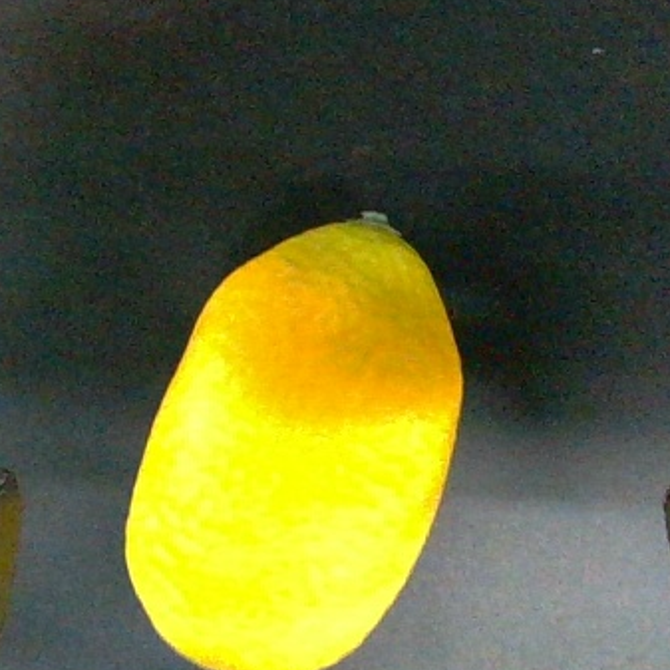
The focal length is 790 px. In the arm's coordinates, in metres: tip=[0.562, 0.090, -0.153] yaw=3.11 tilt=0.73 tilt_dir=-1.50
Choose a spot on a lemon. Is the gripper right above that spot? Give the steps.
Lemon: at (297, 456)
Where the gripper would land: (333, 499)
Gap right in the image ≈ -0.005 m
Gap up in the image ≈ 0.007 m
Image right, in the arm's axes = (cos(yaw), sin(yaw)) = (cos(3.11), sin(3.11)) = (-1.000, 0.032)
Image up, in the arm's axes = (-sin(yaw), cos(yaw)) = (-0.032, -1.000)
Move = gap right · image right + gap up · image up = -0.005 · (-1.000, 0.032) + 0.007 · (-0.032, -1.000) = (0.005, -0.007) m
New position = tip + move = (0.562, 0.090) + (0.005, -0.007) = (0.567, 0.083) m
Distance to move = √(0.005² + (-0.007)²) = 0.009 m
Lined up (within 0.02 m)? 0.009 < 0.02, so yes
